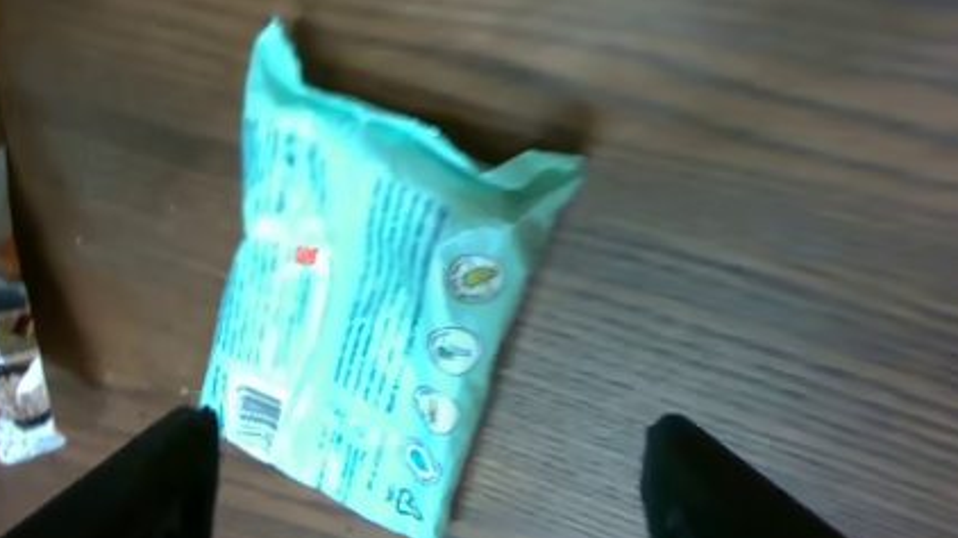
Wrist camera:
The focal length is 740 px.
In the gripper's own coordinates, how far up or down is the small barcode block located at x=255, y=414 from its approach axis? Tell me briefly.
It's 70mm down.
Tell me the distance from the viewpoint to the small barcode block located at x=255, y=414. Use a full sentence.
In this image, the depth of the small barcode block located at x=255, y=414 is roughly 200mm.
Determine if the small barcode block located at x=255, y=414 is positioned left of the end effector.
yes
